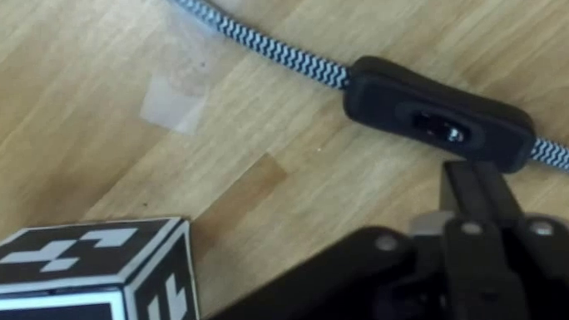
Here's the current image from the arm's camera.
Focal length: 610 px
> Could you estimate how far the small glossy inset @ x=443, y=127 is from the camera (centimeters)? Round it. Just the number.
18
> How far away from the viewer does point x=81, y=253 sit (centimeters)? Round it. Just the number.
17
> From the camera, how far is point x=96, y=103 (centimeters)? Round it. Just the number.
20
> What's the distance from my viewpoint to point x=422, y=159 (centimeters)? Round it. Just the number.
19
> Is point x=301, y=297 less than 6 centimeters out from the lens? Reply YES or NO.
NO
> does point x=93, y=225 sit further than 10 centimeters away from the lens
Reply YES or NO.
YES
